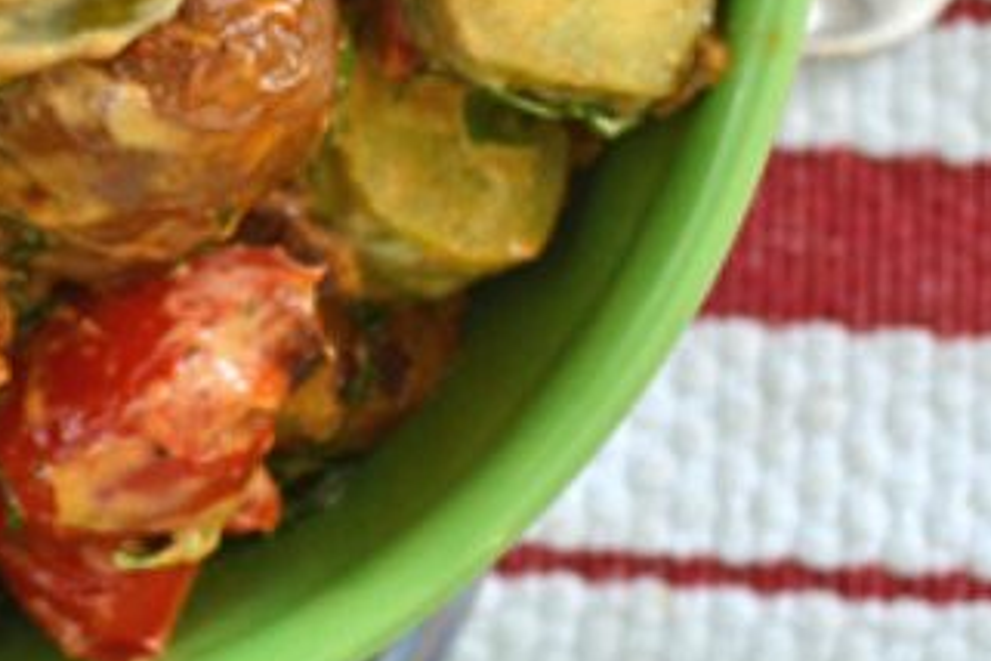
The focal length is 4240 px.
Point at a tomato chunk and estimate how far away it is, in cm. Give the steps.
Location: (140, 446)
Edges: (35, 619), (263, 251)
Size in pixels = sqrt((263 - 35)**2 + (619 - 251)**2) = 433 px
Actual size ~ 3.2 cm
Depth = focal length * actual size / size in pixels = 4240 * 3.2 / 433 = 31.3 cm
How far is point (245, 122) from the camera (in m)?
0.298
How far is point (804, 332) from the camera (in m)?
0.438
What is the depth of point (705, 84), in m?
0.318
